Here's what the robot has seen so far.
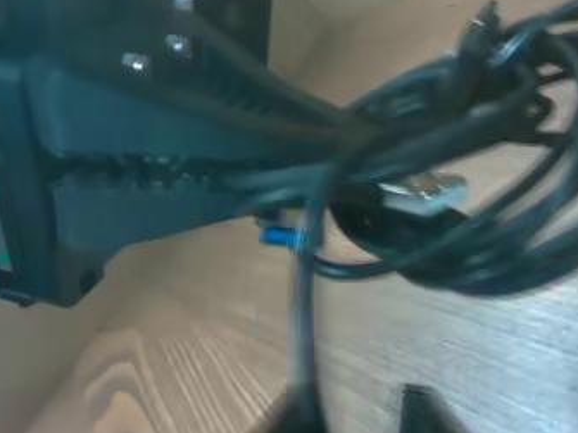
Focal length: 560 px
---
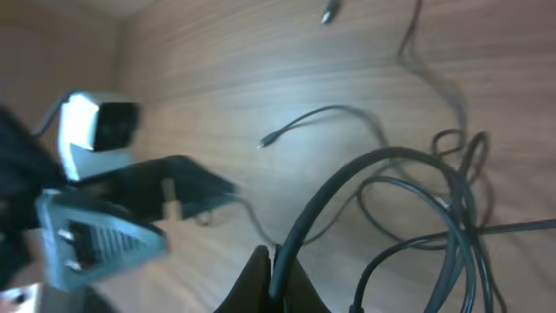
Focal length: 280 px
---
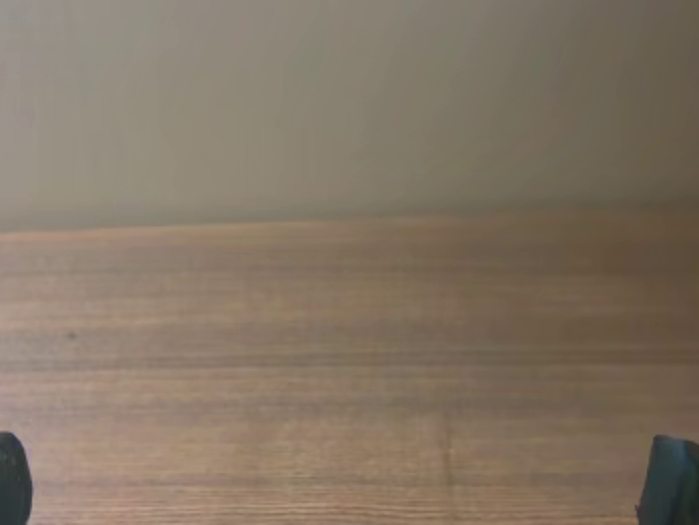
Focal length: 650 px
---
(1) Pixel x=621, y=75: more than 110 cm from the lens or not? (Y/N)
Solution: N
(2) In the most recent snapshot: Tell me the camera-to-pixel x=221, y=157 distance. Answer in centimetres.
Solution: ~61.6 cm
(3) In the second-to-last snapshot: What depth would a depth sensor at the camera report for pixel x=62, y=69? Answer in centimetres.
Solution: ~76.7 cm
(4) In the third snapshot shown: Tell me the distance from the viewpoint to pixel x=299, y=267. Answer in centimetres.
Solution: ~54.9 cm
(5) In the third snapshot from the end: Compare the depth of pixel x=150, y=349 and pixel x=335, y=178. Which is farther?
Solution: pixel x=150, y=349
